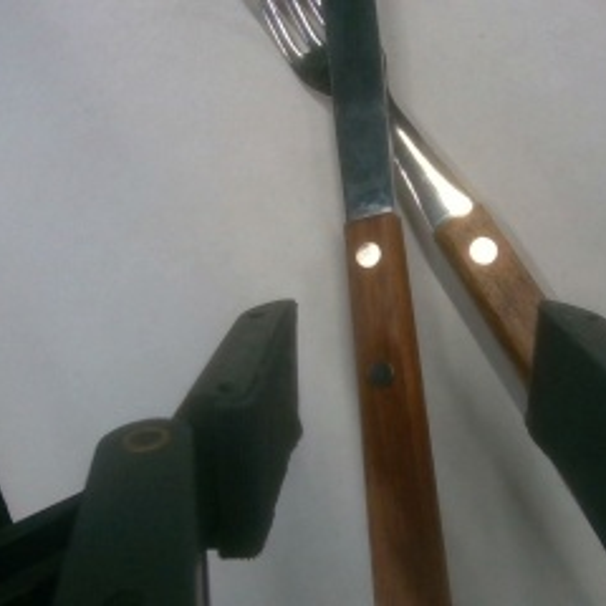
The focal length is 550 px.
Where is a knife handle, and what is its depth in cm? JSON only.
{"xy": [397, 458], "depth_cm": 11.7}
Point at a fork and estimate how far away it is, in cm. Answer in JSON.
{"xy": [478, 253], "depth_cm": 12.3}
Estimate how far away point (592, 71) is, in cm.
14.3
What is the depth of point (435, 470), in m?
0.127
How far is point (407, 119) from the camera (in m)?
0.144
